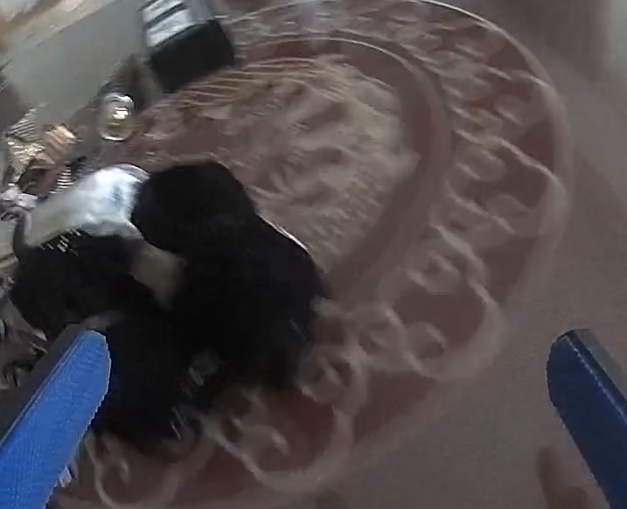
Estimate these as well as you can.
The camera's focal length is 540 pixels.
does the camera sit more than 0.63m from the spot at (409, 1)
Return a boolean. false
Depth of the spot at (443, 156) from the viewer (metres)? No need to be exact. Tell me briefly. It's roughly 0.23m from the lens.
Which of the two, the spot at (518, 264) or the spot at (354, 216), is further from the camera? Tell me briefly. The spot at (354, 216) is the more distant one.
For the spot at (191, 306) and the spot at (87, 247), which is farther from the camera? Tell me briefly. Looks like the spot at (87, 247).
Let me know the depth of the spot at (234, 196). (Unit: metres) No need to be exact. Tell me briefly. That's 0.20m.
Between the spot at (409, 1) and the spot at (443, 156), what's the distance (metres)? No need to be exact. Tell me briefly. Roughly 0.15m.
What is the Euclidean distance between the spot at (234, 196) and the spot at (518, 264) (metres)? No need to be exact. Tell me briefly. ~0.11m
